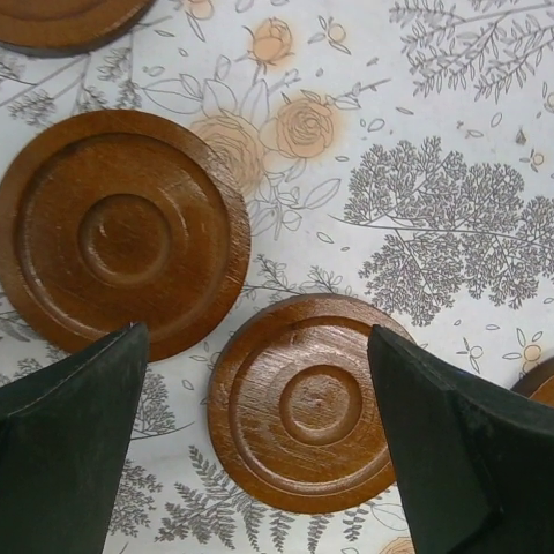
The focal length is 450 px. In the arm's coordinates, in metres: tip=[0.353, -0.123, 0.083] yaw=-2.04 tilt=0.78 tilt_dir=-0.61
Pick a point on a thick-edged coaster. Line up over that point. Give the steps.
Thick-edged coaster: pixel (49, 28)
Spot straight below the gripper: (241, 304)
Error right in the picture ≈ -0.077 m
Error up in the picture ≈ 0.115 m
Picture right, in the arm's axes = (cos(yaw), sin(yaw)) = (cos(-2.04), sin(-2.04)) = (-0.452, -0.892)
Picture up, in the arm's axes = (-sin(yaw), cos(yaw)) = (0.892, -0.452)
Move = error right · picture right + error up · picture up = -0.077 · (-0.452, -0.892) + 0.115 · (0.892, -0.452) = (0.137, 0.017) m
Goal = tip + move = (0.353, -0.123) + (0.137, 0.017) = (0.490, -0.106) m
Distance to move = √(0.137² + 0.017²) = 0.138 m
Lined up already (within 0.02 m)? 0.138 ≥ 0.02, so no
